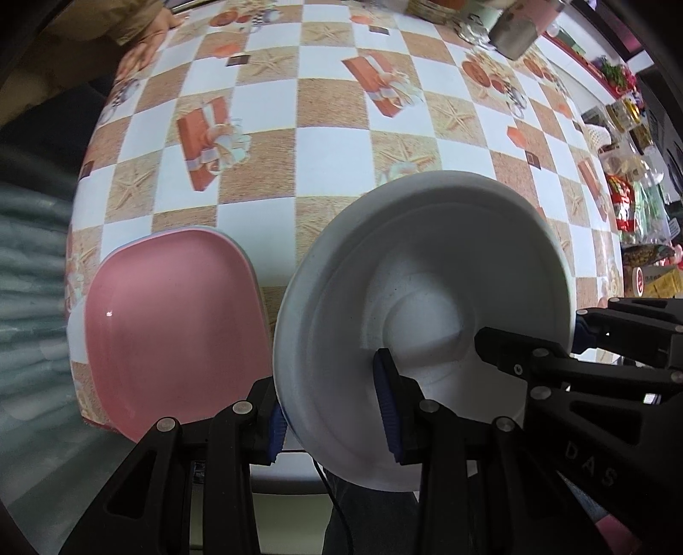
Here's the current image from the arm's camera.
- Do you see a checked tablecloth anywhere?
= Yep.
- Measure how far the spot at x=126, y=271 and the spot at x=381, y=239 are from each other. Report lengths in centimeters.
= 18.2
- camera to the white bowl at pixel x=427, y=308 distance pls
Report lengths in centimeters.
= 13.1
